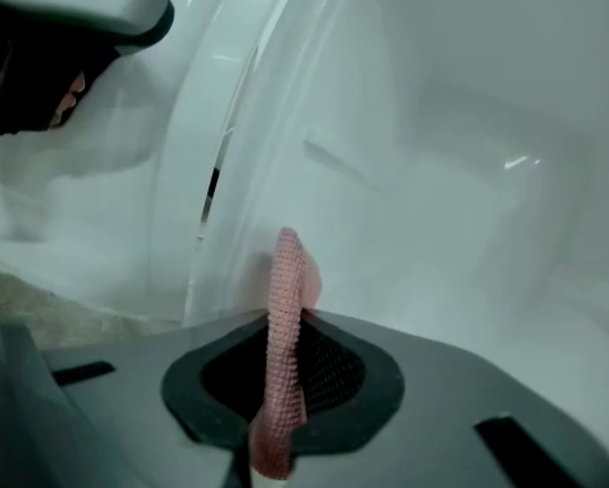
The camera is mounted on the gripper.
further back: the surface at column 438, row 187 or the surface at column 379, row 124 ... The surface at column 438, row 187.
depth diff the surface at column 122, row 216 - the pink knitted cloth near column 282, row 332 ... 2.0 cm.
distance from the pink knitted cloth near column 282, row 332 to the surface at column 379, row 124 ... 16.7 cm.
closer to camera (the surface at column 433, row 195 vs the surface at column 394, row 319) ... The surface at column 433, row 195.
the surface at column 224, row 174 camera distance ... 10.8 cm.
